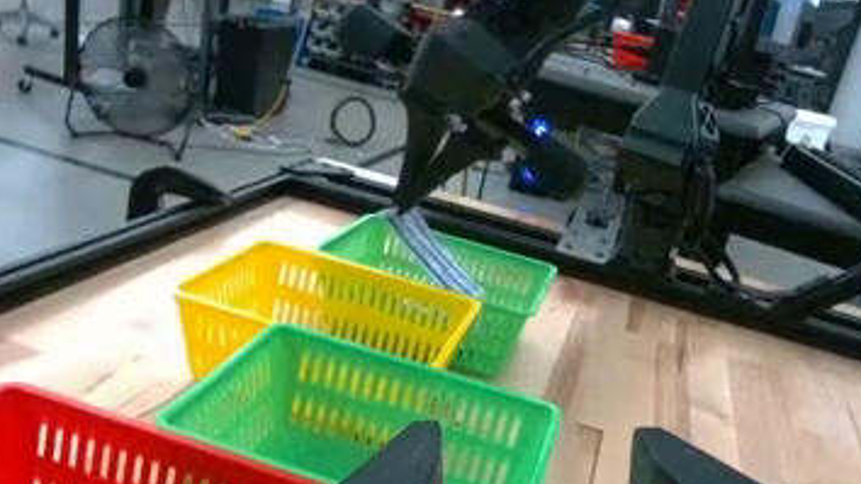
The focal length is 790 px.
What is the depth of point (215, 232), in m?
0.768
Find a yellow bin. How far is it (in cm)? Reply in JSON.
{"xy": [280, 285], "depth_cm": 56.3}
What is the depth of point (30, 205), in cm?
283.6
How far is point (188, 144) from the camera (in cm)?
363.9
